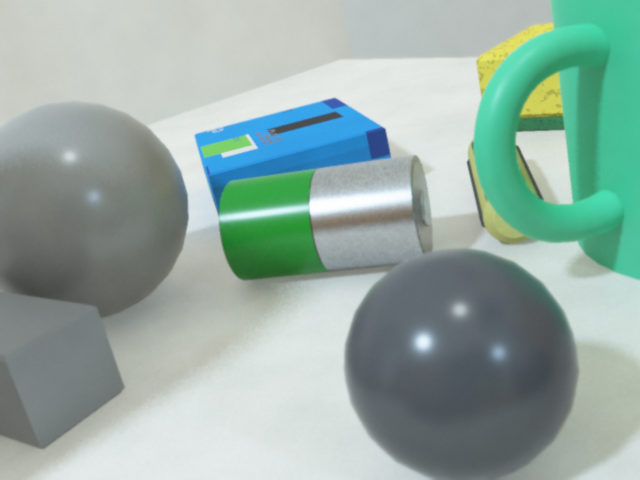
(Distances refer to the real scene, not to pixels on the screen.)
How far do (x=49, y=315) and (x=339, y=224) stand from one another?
0.09 metres

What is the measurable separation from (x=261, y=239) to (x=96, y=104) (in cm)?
6.6

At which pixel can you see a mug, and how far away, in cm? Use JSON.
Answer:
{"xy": [588, 126], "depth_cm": 20.8}

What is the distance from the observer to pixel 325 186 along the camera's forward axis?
0.24m

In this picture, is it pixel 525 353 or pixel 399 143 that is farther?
pixel 399 143

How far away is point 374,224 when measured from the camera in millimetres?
234

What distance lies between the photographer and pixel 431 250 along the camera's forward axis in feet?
0.83

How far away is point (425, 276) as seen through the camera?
139mm

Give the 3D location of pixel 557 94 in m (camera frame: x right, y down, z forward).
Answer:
(0.101, -0.062, 0.341)

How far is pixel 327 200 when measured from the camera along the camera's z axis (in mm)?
239

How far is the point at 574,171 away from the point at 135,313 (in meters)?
0.14

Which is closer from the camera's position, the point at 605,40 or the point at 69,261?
the point at 605,40

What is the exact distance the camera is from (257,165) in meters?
0.30

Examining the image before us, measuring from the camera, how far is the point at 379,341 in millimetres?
137

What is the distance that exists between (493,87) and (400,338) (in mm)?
78

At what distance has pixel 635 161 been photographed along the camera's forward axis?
0.20 m

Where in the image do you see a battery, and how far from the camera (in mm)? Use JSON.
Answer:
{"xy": [326, 219], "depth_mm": 238}

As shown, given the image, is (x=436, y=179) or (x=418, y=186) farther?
(x=436, y=179)

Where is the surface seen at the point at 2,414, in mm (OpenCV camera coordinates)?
(-78, 43, 198)
